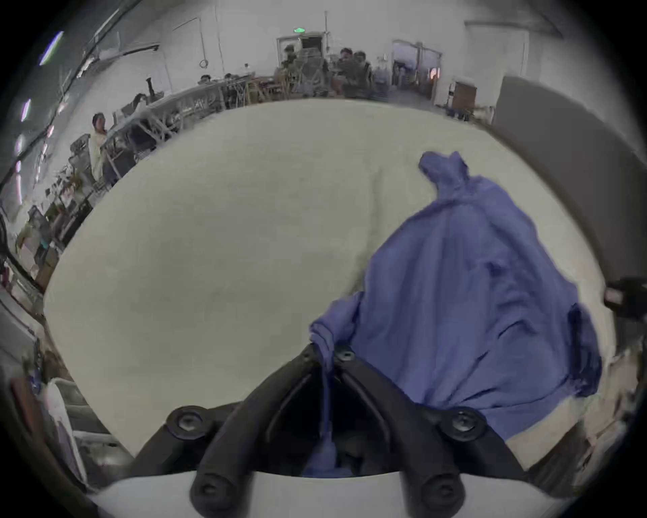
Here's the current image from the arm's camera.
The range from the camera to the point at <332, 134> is 45.2 cm.
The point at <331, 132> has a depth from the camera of 46.4 cm.
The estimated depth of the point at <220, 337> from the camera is 15.9 cm.
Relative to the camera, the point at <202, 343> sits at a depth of 15.5 cm.
